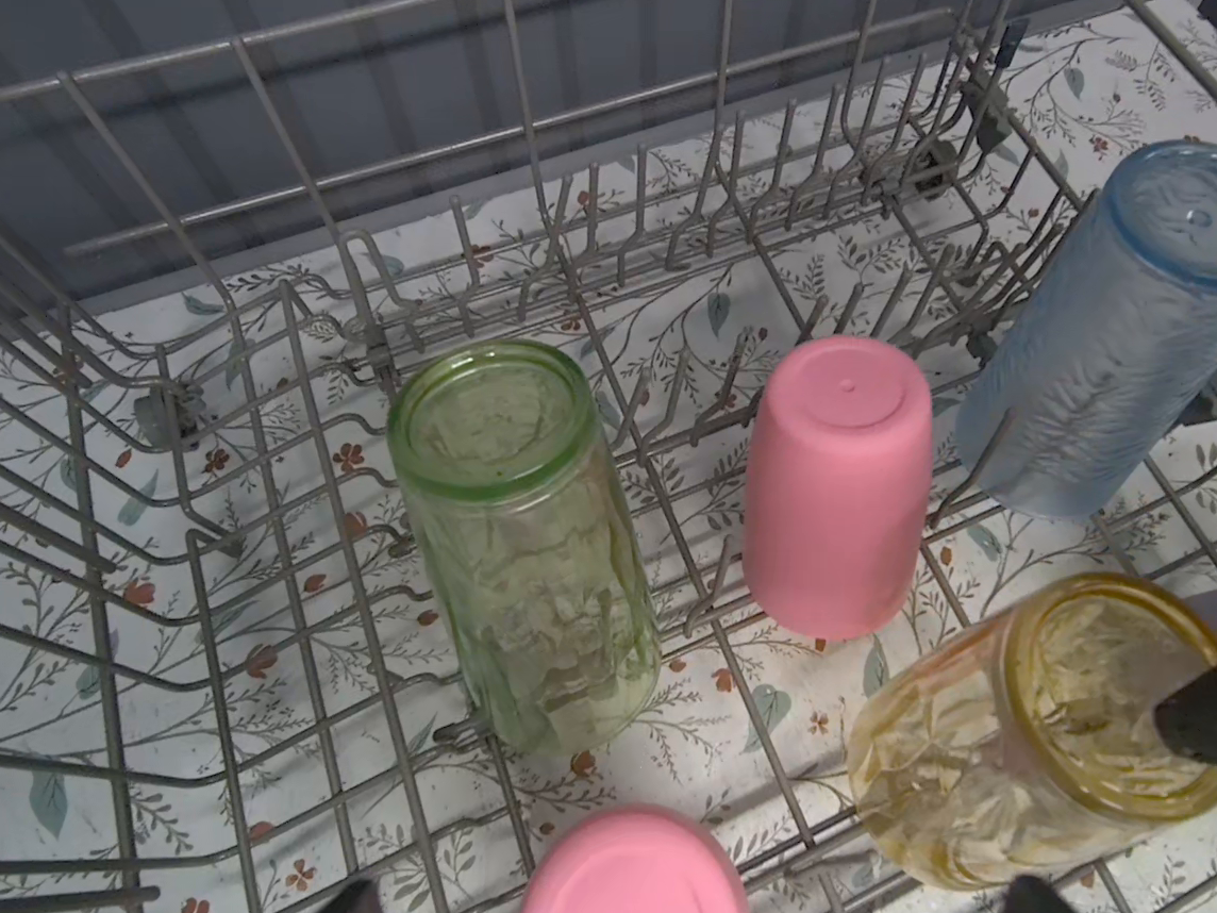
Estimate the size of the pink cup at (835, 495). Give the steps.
True span ~ 11.9 cm
Endpoints: (817, 637), (857, 337)
Span in the image = sqrt((857 - 817)**2 + (637 - 337)**2) = 303 px
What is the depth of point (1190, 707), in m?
0.164
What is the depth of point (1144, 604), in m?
0.191
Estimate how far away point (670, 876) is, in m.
0.192
